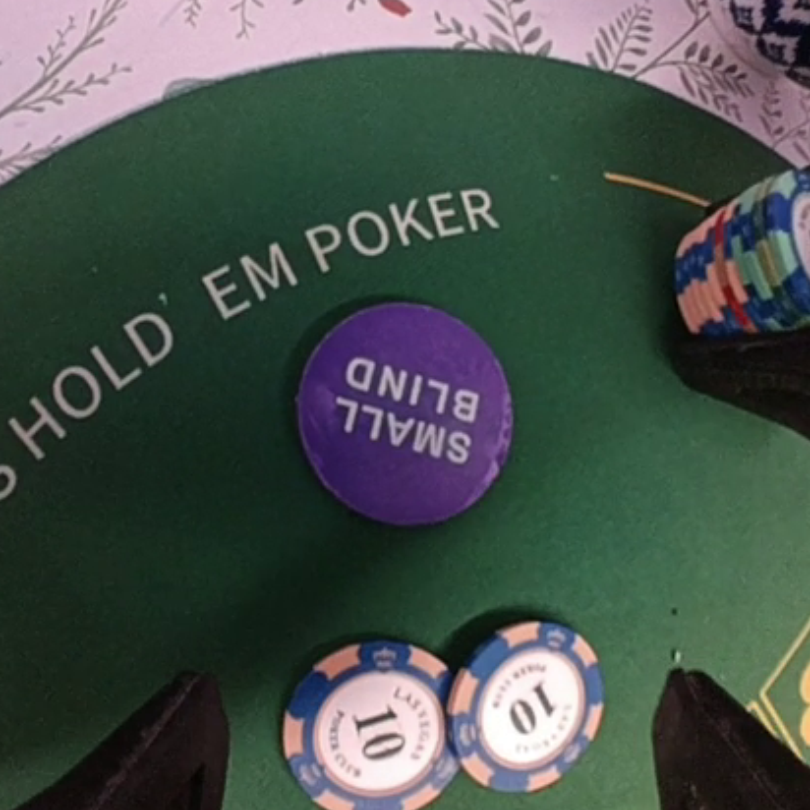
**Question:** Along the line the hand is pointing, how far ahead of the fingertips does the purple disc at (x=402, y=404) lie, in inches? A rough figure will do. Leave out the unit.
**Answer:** 2

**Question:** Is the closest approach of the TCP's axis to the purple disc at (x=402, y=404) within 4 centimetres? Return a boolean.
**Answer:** true

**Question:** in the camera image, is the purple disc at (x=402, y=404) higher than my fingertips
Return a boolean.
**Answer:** true

